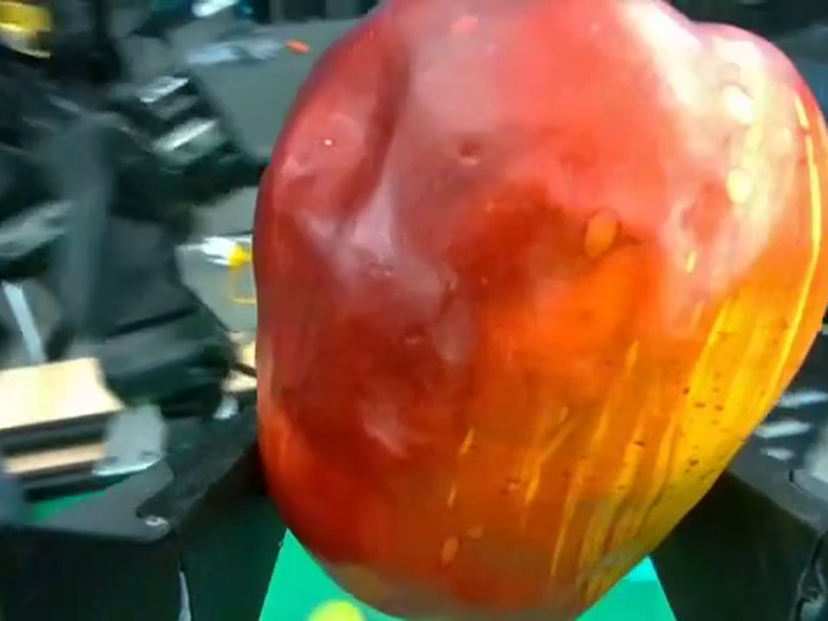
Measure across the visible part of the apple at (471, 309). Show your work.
True size ~ 7.1 cm
Edge pixels: (259, 309), (825, 309)
Size in pixels = 825 - 259 = 566 px
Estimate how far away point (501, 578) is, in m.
0.073
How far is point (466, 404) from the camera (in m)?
0.064
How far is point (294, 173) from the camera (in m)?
0.069
